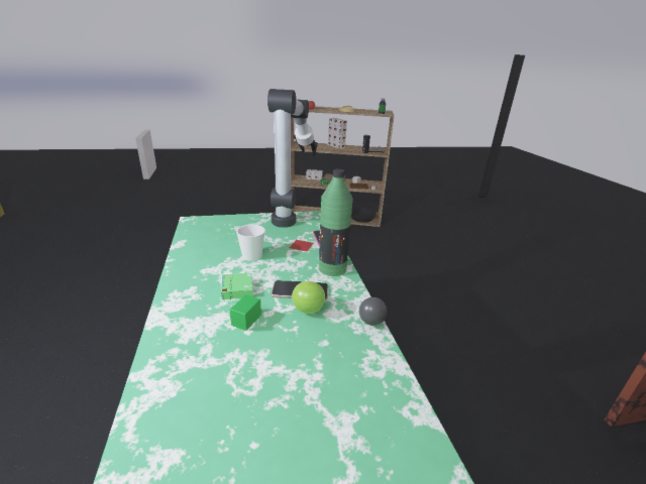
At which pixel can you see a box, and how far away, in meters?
(236, 285), 0.967 meters

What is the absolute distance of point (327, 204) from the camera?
38.60 inches

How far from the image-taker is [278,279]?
41.30 inches

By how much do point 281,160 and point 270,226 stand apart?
255 mm

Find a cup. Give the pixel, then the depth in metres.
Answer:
(251,243), 1.099 metres

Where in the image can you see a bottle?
[335, 226]

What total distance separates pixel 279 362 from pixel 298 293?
0.177 m

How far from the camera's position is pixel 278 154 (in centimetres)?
125.3

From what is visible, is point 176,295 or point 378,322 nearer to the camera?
point 378,322

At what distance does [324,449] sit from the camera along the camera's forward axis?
1.984 feet

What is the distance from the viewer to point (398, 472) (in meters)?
0.576

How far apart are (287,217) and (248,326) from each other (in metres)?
0.589

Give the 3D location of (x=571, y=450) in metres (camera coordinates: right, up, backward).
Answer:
(0.940, -0.788, -1.362)

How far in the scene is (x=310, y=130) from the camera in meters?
1.647

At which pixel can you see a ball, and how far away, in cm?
[372, 311], 84.9 cm

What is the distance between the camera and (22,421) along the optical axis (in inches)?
53.89

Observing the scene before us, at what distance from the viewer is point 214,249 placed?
3.909 ft

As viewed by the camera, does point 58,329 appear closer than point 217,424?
No

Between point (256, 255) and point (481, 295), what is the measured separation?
5.417ft

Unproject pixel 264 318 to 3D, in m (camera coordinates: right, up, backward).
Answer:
(-0.144, -0.189, -0.896)

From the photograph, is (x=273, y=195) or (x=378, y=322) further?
(x=273, y=195)
